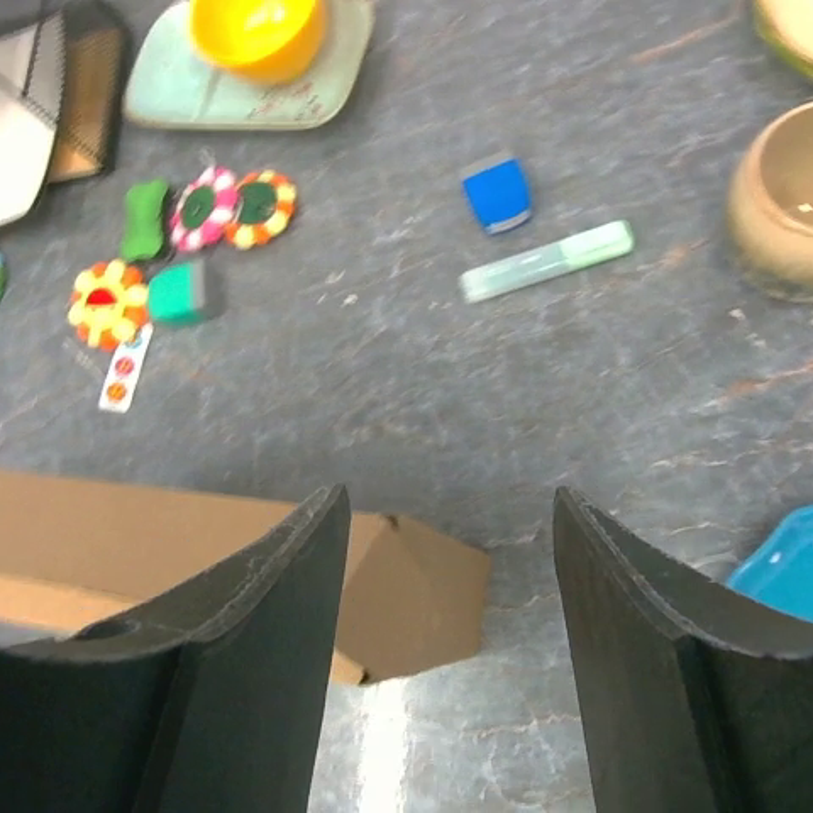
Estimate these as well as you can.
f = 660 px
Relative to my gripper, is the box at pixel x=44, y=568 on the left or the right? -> left
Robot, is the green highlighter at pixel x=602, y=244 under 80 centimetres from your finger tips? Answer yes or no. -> Yes
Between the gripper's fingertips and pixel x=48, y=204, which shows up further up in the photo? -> Pixel x=48, y=204
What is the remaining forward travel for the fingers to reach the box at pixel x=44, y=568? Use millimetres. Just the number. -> 40
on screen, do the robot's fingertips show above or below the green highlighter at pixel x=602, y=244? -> Below
